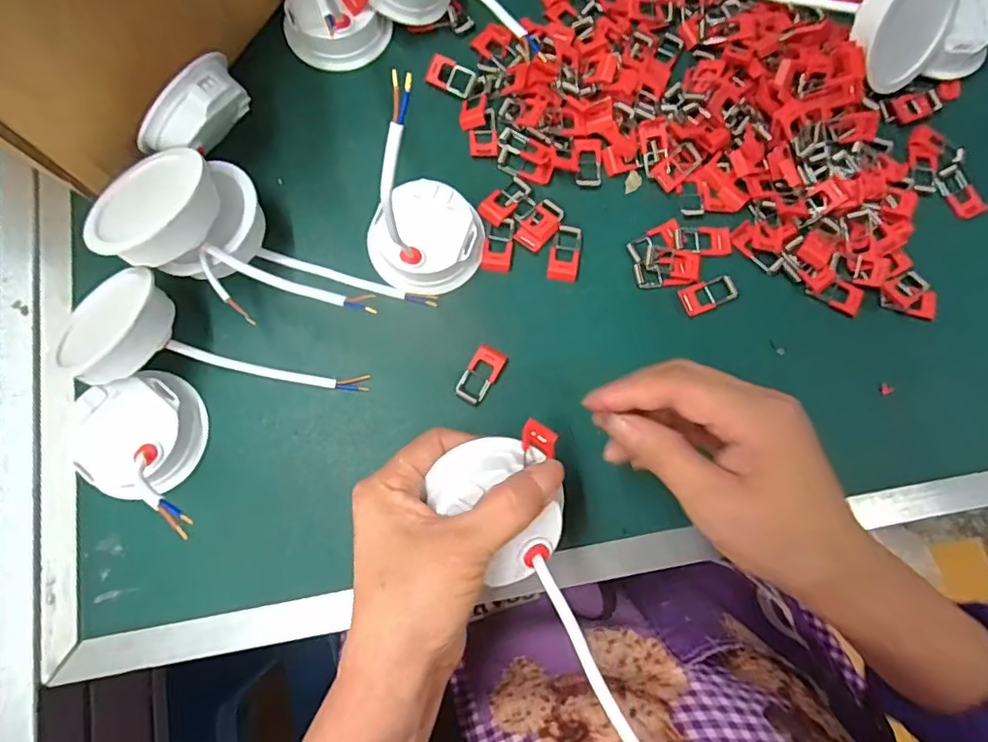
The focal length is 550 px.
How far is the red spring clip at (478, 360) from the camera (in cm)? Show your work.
Edges: (496, 349), (465, 402)
Physical span ≈ 3.7 cm
Span in the image = √((496 − 465)² + (402 − 349)²) = 61 px
Distance = focal length × physical span / span in the image = 550 × 3.7 / 61 = 33.4 cm
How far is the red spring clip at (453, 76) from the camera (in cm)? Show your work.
Edges: (428, 65), (473, 87)
Physical span ≈ 3.3 cm
Span in the image = √((473 − 428)² + (87 − 65)²) = 50 px
Distance = focal length × physical span / span in the image = 550 × 3.3 / 50 = 36.3 cm
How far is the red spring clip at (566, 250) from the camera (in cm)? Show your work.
Edges: (569, 225), (561, 282)
Physical span ≈ 3.6 cm
Span in the image = √((569 − 561)² + (282 − 225)²) = 58 px
Distance = focal length × physical span / span in the image = 550 × 3.6 / 58 = 34.1 cm
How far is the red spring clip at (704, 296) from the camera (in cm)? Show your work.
Edges: (682, 305), (735, 285)
Physical span ≈ 3.6 cm
Span in the image = √((735 − 682)² + (305 − 285)²) = 57 px
Distance = focal length × physical span / span in the image = 550 × 3.6 / 57 = 34.7 cm
